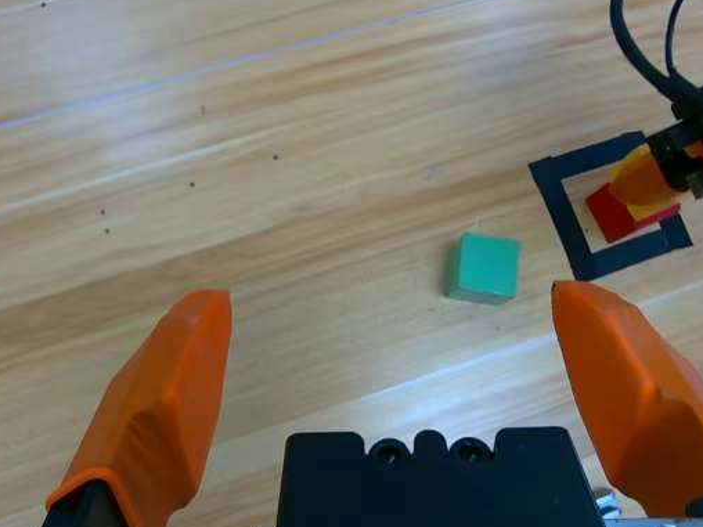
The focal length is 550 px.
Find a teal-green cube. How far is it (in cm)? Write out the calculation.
Position in the image: (482, 274)
Endpoints: (478, 302), (489, 235)
Size in pixels = sqrt((489 - 478)^2 + (302 - 235)^2) = 68 px
Actual size ≈ 4.8 cm
Depth = focal length * actual size / size in pixels = 550 * 4.8 / 68 = 38.8 cm
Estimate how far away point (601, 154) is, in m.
0.44
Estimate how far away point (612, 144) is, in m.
0.44
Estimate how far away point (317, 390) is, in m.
0.39
